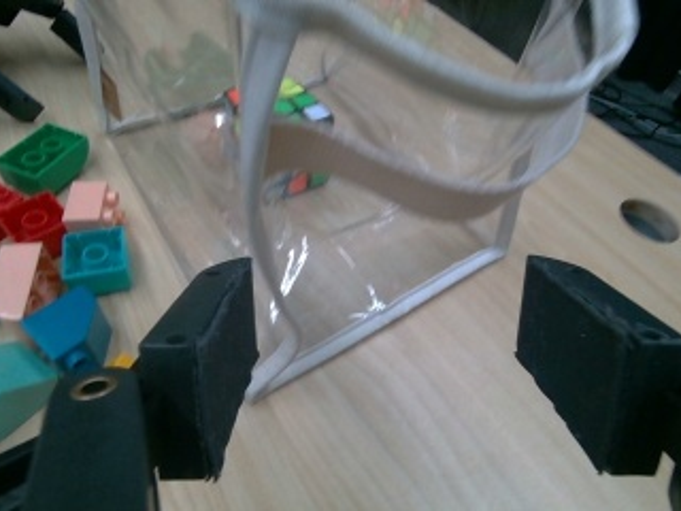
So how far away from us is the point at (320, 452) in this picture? 22.7 cm
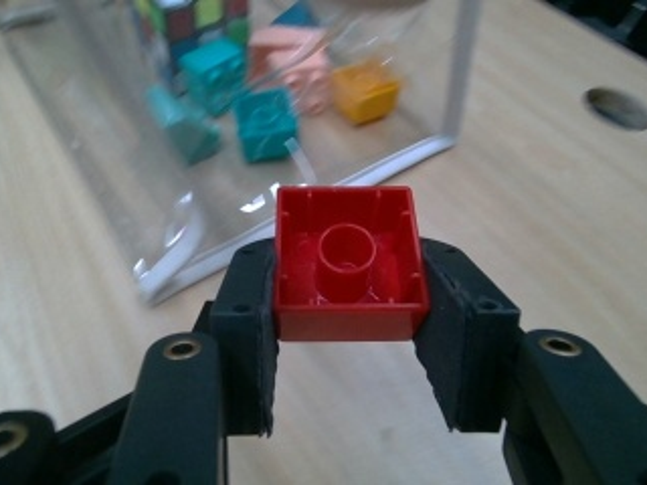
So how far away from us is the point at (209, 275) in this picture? 19.8 cm
